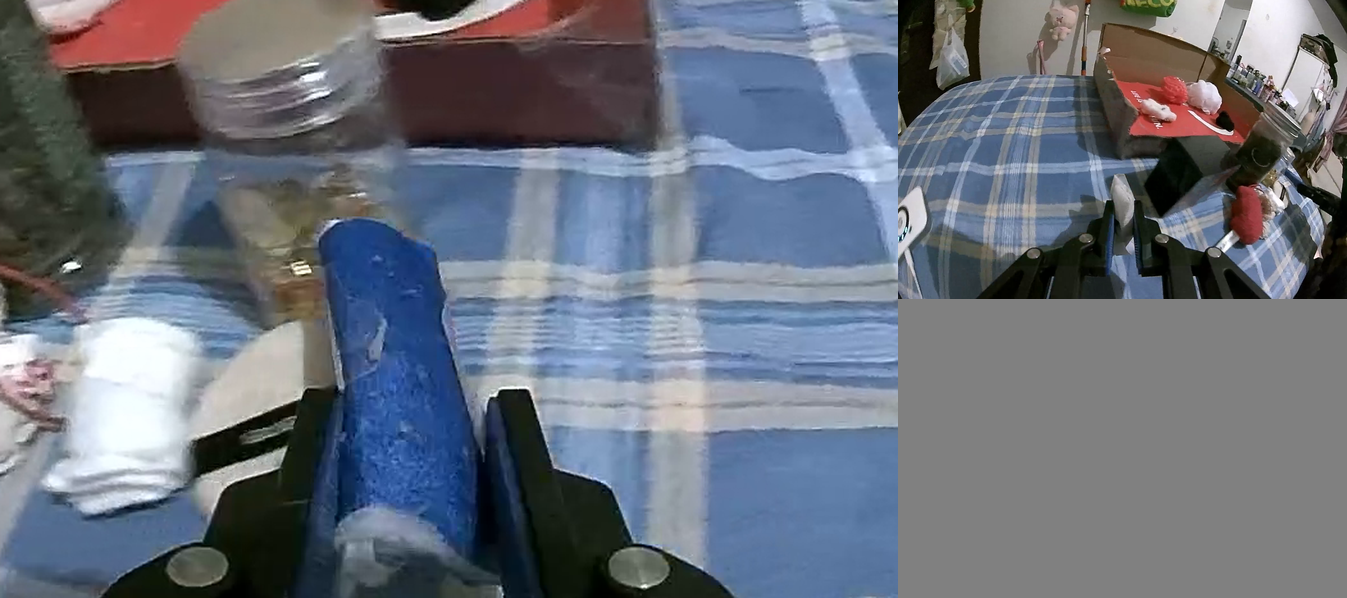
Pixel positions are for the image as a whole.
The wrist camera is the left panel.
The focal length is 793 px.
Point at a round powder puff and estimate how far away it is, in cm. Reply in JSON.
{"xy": [258, 391], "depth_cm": 16.5}
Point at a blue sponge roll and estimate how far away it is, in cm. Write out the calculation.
Position in the image: (393, 397)
Endpoints: (337, 408), (467, 404)
Size in pixels = √((467 - 337)² + (408 - 404)²) = 130 px
Real size ≈ 1.9 cm
Distance from the camera = focal length × real size / size in pixels = 793 × 1.9 / 130 = 11.6 cm
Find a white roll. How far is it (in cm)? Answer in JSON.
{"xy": [130, 417], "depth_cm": 16.1}
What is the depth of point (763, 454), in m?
0.145
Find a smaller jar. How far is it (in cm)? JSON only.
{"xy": [302, 141], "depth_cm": 14.8}
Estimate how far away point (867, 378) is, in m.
0.152
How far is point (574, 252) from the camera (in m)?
0.198
